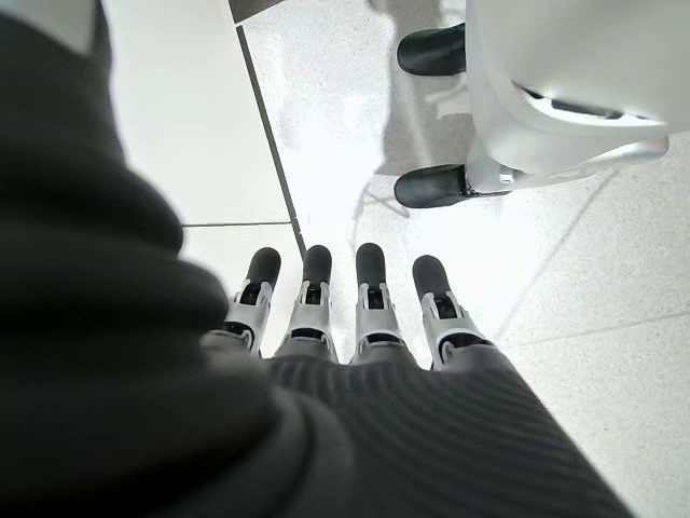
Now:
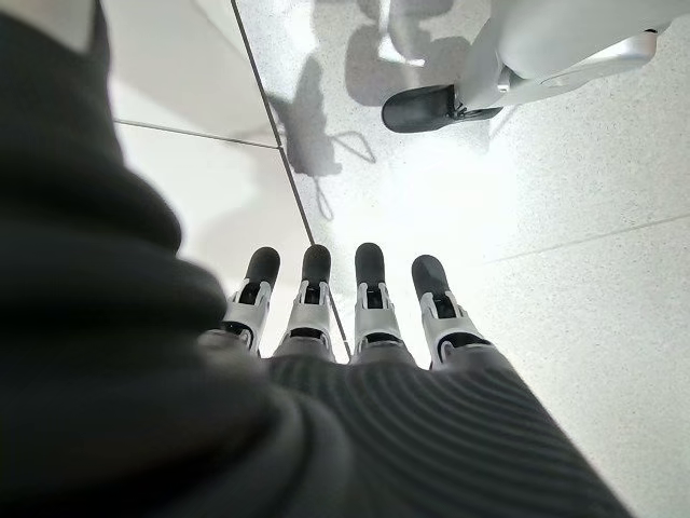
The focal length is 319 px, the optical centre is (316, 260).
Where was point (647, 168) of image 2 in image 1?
[680, 252]
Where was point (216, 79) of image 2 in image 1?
[231, 161]
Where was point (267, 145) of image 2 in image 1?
[279, 219]
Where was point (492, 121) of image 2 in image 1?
[505, 201]
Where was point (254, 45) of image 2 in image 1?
[276, 128]
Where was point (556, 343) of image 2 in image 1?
[594, 443]
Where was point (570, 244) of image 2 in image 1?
[603, 330]
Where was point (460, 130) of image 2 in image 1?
[474, 207]
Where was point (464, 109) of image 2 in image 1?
[473, 191]
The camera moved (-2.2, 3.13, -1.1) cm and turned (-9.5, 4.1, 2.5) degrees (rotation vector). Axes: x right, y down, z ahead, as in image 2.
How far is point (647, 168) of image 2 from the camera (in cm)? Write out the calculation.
Same point in image 1: (680, 252)
Lens distortion: too large to triangulate
Depth: about 46.5 cm
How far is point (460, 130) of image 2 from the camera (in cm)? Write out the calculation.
Same point in image 1: (474, 207)
Lens distortion: small
With the camera's turn undone = (474, 207) rotated by (9.5, -4.1, -2.5) degrees = (449, 147)
Shift in y = 147 - 130 = 17 px
Pixels from centre = 147 - 260 = -113 px
Depth = (focal length * move down - pixels from centre * move ahead) / shift = (319 * 3.13 - (-113) * (-1.1)) / 17 = (998.47 - 124.3) / 17 = 874.17 / 17 = 51.4 cm
